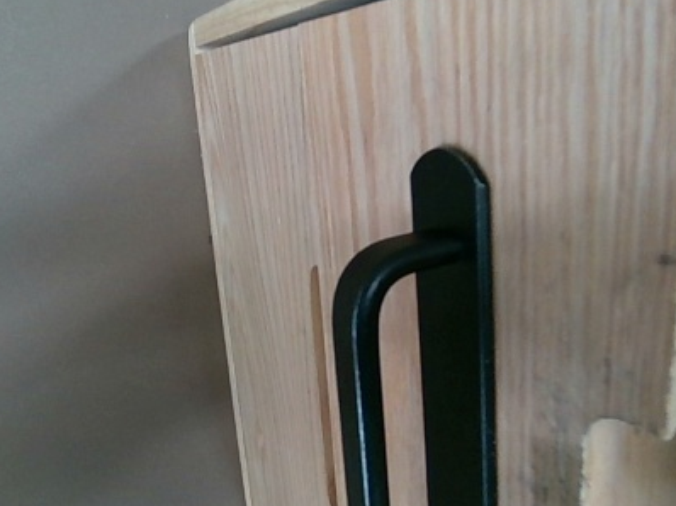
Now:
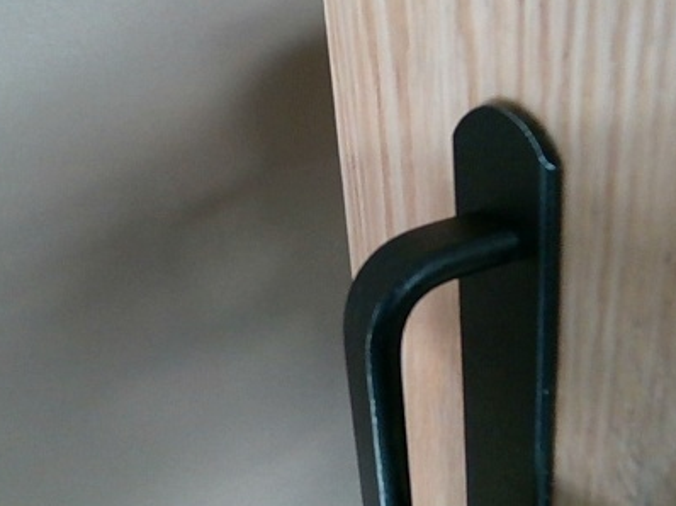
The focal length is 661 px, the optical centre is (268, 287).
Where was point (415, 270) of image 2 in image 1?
moved
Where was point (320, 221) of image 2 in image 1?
[18, 354]
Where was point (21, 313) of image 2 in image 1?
out of view
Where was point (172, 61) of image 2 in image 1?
out of view
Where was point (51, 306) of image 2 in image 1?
out of view
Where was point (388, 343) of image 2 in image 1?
moved
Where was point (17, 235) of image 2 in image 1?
out of view
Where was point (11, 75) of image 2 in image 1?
out of view
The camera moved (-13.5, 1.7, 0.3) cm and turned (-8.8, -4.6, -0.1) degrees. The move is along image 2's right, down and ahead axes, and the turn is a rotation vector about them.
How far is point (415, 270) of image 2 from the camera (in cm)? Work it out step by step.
In image 1: it moved, so can't triangulate
Depth: about 12.6 cm
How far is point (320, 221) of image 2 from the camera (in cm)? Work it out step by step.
In image 1: (18, 354)
Lens distortion: small
Without the rotation = (18, 354) rotated by (8.8, 4.6, 0.1) degrees = (78, 251)
Shift in x = 78 - 320 = -242 px
Pixels from centre = 78 - 268 = -190 px
Depth = (focal length * move right - pixels from centre * move ahead) / shift = (661 * (-13.5) - (-190) * 0.3) / (-242) = (-8923.5 - (-57)) / (-242) = -8866.5 / (-242) = 36.6 cm
